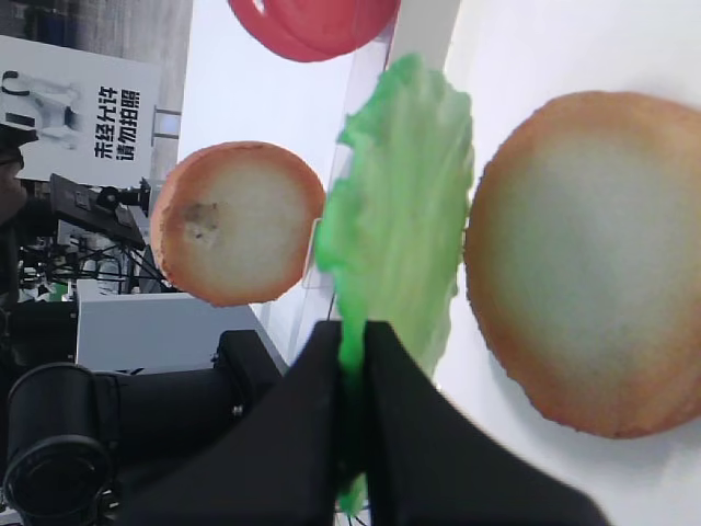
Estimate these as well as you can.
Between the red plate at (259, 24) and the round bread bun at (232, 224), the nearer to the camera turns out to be the red plate.
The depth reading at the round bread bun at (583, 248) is 0.15 metres.
